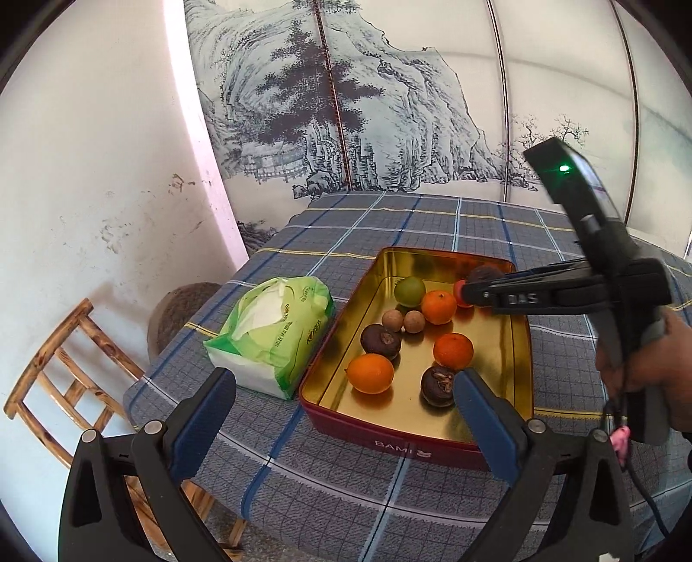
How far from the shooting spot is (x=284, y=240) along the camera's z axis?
1.723 ft

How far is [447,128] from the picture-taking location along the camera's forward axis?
599 mm

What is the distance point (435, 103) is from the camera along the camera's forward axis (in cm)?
56.1

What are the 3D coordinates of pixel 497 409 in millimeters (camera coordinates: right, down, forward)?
(52, 39, 74)

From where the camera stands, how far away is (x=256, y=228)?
38.62 inches

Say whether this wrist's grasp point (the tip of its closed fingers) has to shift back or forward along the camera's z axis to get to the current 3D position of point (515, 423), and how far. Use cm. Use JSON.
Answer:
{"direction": "back", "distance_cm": 6.5}

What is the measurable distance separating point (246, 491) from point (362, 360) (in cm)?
15.4

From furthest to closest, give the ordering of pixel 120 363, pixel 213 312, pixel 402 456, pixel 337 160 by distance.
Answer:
1. pixel 337 160
2. pixel 120 363
3. pixel 213 312
4. pixel 402 456

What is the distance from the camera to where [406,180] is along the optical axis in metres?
0.73

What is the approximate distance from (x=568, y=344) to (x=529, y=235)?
285 millimetres

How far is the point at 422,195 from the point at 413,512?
67.5 cm

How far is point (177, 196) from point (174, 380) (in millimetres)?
793

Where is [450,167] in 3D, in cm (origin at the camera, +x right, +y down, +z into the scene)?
(30.8, -37.0, 67.1)

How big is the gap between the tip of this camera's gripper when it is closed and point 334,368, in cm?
12.5

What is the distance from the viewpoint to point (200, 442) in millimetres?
70

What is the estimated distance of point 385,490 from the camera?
0.518 ft

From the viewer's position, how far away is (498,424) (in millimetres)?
67

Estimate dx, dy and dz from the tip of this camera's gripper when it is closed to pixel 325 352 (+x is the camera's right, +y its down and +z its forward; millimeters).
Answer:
(-16, 15, 95)

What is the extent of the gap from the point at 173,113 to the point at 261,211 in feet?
1.79

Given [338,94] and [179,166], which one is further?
[179,166]

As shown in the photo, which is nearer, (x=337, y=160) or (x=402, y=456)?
(x=402, y=456)

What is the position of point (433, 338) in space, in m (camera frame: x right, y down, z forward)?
(0.095, 0.048, 0.273)

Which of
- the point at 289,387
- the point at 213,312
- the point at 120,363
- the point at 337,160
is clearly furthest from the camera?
the point at 337,160

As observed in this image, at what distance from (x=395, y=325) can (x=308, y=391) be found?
119mm

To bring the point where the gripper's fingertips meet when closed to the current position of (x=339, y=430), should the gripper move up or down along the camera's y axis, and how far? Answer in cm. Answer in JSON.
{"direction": "down", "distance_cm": 6.8}

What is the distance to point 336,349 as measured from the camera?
0.25 metres

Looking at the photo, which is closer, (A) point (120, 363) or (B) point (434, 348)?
(B) point (434, 348)
